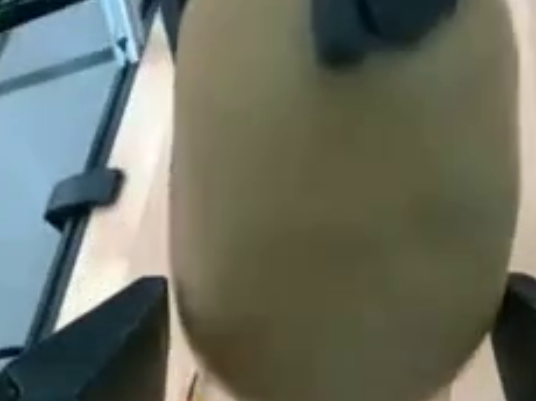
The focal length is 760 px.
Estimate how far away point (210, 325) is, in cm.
9.9
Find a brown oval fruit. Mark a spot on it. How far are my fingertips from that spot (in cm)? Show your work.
Where the fingertips would meet: pixel (328, 305), depth ≈ 10.9 cm
Brown oval fruit: pixel (341, 176), depth ≈ 8.4 cm
Ahead = object depth − fingertip depth = 8.4 − 10.9 = -2.5 cm
Right of the fingertips ≈ -0.1 cm
Down from the fingertips ≈ -1.9 cm
Total distance = √(ahead² + right² + down²) = √((-2.5)² + (-0.1)² + (-1.9)²) = 3.1 cm
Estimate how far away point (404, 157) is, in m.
0.084
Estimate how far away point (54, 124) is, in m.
2.197
